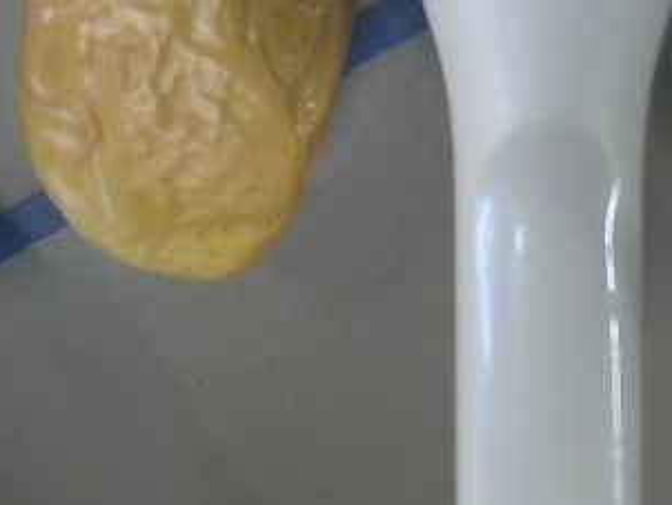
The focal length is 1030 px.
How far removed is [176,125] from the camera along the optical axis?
19.1 centimetres

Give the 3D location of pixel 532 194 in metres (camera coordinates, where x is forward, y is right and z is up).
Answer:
(0.115, 0.022, 0.007)

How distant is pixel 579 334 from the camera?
115 mm

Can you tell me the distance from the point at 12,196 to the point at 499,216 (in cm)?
15.8

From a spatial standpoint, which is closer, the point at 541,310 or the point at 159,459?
the point at 541,310

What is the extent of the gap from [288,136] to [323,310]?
7.5 cm

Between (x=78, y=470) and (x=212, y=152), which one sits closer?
(x=212, y=152)

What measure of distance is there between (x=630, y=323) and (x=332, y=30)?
3.91 inches

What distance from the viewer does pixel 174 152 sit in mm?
192

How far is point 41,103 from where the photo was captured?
19.5 cm

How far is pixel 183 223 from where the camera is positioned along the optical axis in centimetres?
20.0

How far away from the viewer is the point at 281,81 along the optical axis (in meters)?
0.190

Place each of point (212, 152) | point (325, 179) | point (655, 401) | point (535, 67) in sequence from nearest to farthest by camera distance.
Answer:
1. point (535, 67)
2. point (212, 152)
3. point (325, 179)
4. point (655, 401)

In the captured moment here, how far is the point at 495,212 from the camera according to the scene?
0.118 meters

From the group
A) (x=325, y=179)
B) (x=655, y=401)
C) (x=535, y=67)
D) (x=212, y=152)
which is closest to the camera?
(x=535, y=67)

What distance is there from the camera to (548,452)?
0.117 metres

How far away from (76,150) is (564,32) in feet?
0.358

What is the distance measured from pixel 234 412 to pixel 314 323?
3.4 cm

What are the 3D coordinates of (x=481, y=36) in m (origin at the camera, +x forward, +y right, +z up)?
(0.116, 0.016, 0.024)

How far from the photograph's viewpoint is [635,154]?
116 mm

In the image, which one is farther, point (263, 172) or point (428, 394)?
point (428, 394)

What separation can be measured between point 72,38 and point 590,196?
4.27 inches

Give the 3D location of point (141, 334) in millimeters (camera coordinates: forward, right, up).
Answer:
(262, -48, -21)
